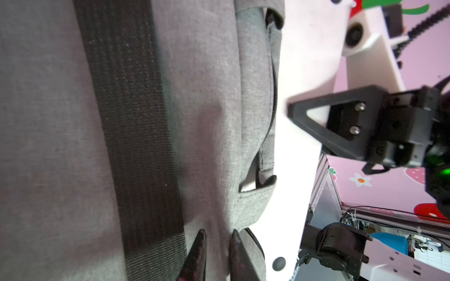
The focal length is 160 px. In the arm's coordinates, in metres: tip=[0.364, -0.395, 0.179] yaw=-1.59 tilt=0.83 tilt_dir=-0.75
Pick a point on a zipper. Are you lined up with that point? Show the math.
Zipper: pixel (275, 97)
Spot straight below the gripper: (220, 233)
Gap right in the image ≈ 0.046 m
Gap up in the image ≈ 0.088 m
Image right, in the arm's axes = (cos(yaw), sin(yaw)) = (cos(-1.59), sin(-1.59)) = (-0.019, -1.000)
Image up, in the arm's axes = (-sin(yaw), cos(yaw)) = (1.000, -0.019)
Move = gap right × image right + gap up × image up = 0.046 × (-0.019, -1.000) + 0.088 × (1.000, -0.019) = (0.087, -0.048) m
New position = tip + move = (0.364, -0.395) + (0.087, -0.048) = (0.451, -0.443) m
Distance to move = √(0.087² + (-0.048)²) = 0.099 m
Lined up (within 0.02 m)? 0.099 ≥ 0.02, so no
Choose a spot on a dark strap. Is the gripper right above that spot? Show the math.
Dark strap: pixel (136, 122)
Spot straight below the gripper: (220, 233)
Gap right in the image ≈ -0.047 m
Gap up in the image ≈ 0.060 m
Image right, in the arm's axes = (cos(yaw), sin(yaw)) = (cos(-1.59), sin(-1.59)) = (-0.019, -1.000)
Image up, in the arm's axes = (-sin(yaw), cos(yaw)) = (1.000, -0.019)
Move = gap right × image right + gap up × image up = -0.047 × (-0.019, -1.000) + 0.060 × (1.000, -0.019) = (0.061, 0.046) m
New position = tip + move = (0.364, -0.395) + (0.061, 0.046) = (0.425, -0.349) m
Distance to move = √(0.061² + 0.046²) = 0.076 m
Lined up (within 0.02 m)? 0.076 ≥ 0.02, so no
